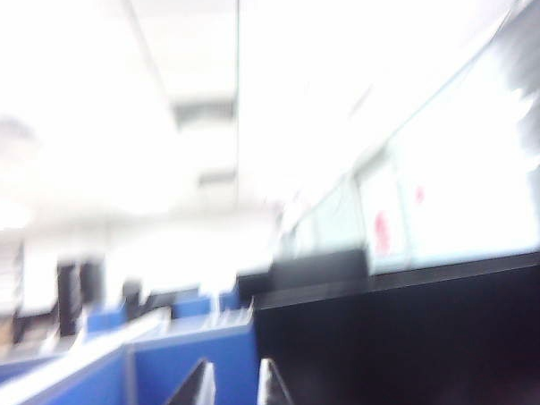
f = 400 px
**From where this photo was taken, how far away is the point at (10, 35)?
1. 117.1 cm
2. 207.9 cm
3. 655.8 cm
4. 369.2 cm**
2. 207.9 cm

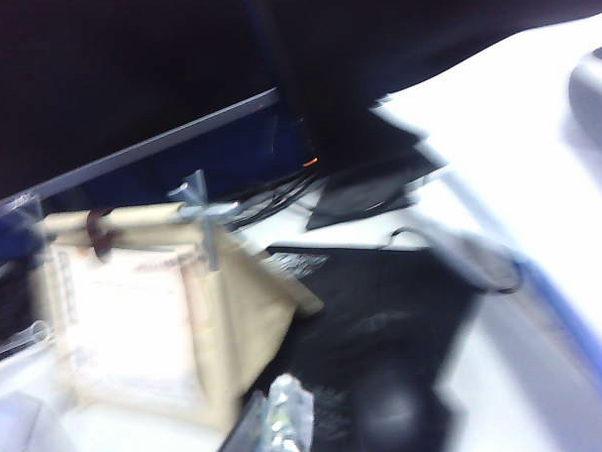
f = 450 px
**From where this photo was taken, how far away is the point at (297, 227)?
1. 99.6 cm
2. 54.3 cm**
2. 54.3 cm

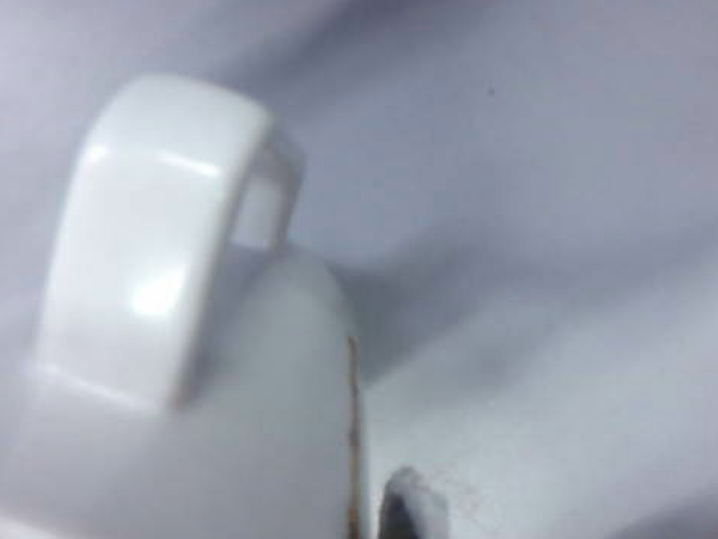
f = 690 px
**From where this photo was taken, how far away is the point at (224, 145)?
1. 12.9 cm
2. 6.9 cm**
2. 6.9 cm

